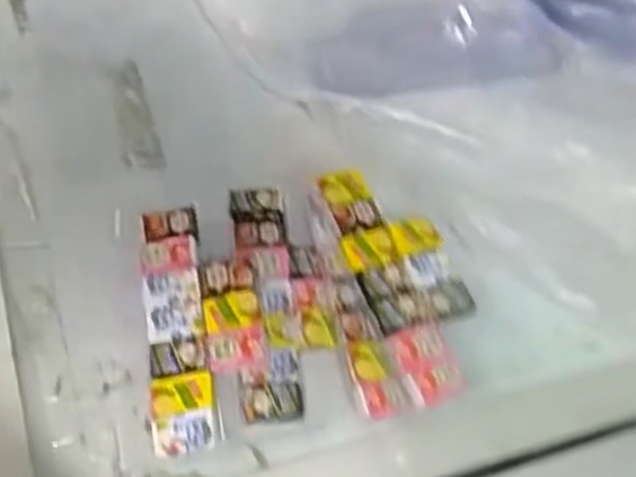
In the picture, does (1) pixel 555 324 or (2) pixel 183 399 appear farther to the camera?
(1) pixel 555 324

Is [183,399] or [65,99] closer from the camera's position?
[183,399]

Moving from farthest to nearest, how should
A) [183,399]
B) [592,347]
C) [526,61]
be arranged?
[526,61] → [592,347] → [183,399]

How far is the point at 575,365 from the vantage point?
38.8 cm

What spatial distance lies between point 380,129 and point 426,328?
4.23 inches

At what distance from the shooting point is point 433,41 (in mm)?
457

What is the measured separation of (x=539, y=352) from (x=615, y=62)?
0.570 ft

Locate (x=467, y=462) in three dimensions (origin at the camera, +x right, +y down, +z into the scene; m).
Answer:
(0.066, 0.099, 0.358)

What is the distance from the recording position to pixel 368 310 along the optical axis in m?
0.361

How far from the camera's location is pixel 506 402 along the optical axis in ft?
1.234

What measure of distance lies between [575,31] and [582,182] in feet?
0.375

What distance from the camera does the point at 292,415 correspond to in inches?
13.69

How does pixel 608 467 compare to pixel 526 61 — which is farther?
pixel 526 61

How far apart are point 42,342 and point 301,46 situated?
0.694 feet

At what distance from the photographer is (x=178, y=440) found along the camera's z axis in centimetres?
32.5

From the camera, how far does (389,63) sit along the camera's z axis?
45.1cm

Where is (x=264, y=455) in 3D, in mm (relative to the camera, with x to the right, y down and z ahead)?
(-23, 93, 344)

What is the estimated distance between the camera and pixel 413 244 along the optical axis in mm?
379

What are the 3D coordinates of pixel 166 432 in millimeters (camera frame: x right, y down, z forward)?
(-62, 80, 326)

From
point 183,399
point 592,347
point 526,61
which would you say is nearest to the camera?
point 183,399

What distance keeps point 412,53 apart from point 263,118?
0.326 ft

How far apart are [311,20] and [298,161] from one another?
0.319 feet

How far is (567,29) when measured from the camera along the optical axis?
0.460 m
